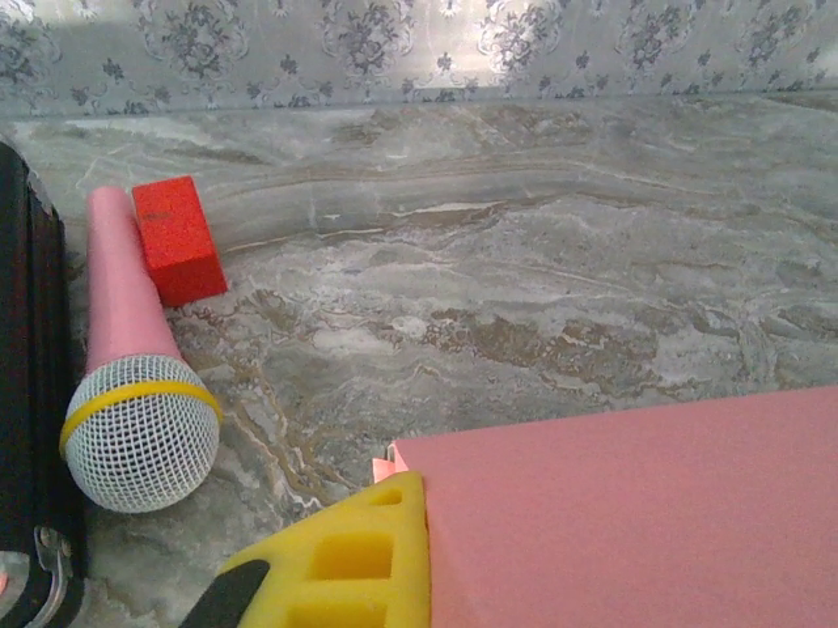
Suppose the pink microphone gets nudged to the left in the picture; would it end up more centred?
no
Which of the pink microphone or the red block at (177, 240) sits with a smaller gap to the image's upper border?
the red block
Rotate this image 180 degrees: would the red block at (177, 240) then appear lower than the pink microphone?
yes
